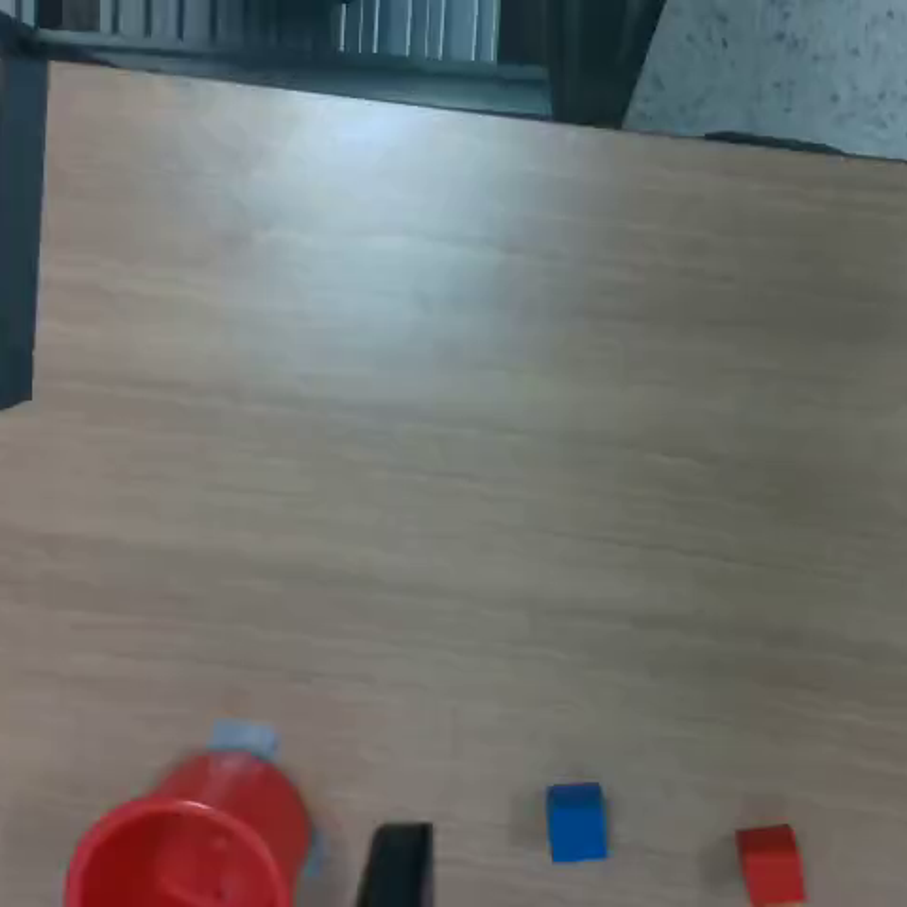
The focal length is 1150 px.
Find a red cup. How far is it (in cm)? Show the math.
Position in the image: (193, 858)
Opposite edges: (91, 828), (310, 828)
Size in pixels = 310 - 91 = 219 px
Actual size ≈ 9.8 cm
Depth = focal length * actual size / size in pixels = 1150 * 9.8 / 219 = 51.5 cm
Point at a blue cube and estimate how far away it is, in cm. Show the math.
Position in the image: (575, 804)
Opposite edges: (574, 785), (579, 861)
Size in pixels = sqrt((579 - 574)^2 + (861 - 785)^2) = 76 px
Actual size ≈ 3.3 cm
Depth = focal length * actual size / size in pixels = 1150 * 3.3 / 76 = 49.9 cm
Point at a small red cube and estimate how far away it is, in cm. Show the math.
Position in the image: (770, 851)
Opposite edges: (743, 871), (799, 863)
Size in pixels = sqrt((799 - 743)^2 + (871 - 863)^2) = 57 px
Actual size ≈ 2.5 cm
Depth = focal length * actual size / size in pixels = 1150 * 2.5 / 57 = 50.4 cm
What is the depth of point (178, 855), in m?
0.550
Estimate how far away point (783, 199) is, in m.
0.505
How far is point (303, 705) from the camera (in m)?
0.545
